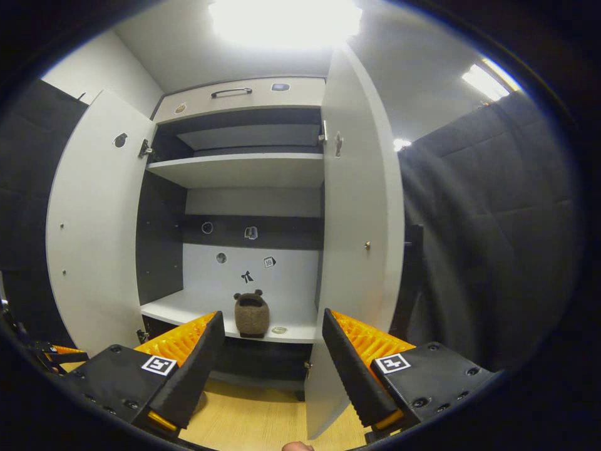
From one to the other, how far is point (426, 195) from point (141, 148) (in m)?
1.289

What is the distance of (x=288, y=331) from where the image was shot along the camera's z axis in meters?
0.399

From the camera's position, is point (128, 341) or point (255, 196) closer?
point (128, 341)

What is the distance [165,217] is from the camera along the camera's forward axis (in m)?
0.530

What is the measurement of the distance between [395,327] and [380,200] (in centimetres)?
124.8

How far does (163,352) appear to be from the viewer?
67mm

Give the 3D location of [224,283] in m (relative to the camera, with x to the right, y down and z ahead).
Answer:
(-0.264, 0.233, 0.640)

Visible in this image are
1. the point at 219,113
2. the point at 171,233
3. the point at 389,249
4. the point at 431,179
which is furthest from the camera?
the point at 431,179

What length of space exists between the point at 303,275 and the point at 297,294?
7.8 centimetres

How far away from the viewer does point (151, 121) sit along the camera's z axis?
37.7cm

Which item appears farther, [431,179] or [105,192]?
[431,179]

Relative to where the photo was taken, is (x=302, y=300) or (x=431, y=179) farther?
(x=431, y=179)

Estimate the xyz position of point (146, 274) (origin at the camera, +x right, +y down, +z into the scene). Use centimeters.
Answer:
(-42.3, 15.4, 41.8)

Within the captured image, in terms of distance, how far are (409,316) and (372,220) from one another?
1123 millimetres

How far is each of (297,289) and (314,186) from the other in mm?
403

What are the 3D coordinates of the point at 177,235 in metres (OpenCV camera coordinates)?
(-0.432, 0.040, 0.610)

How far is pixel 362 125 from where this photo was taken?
18.6 cm

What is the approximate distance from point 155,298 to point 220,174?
0.476m

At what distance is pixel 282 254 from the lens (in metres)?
0.661

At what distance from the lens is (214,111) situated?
0.418 m

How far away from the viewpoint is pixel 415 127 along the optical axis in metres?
1.181

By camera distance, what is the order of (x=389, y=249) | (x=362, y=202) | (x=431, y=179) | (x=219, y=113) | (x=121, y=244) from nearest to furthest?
1. (x=389, y=249)
2. (x=362, y=202)
3. (x=121, y=244)
4. (x=219, y=113)
5. (x=431, y=179)

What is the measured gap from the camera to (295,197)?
68.6 cm
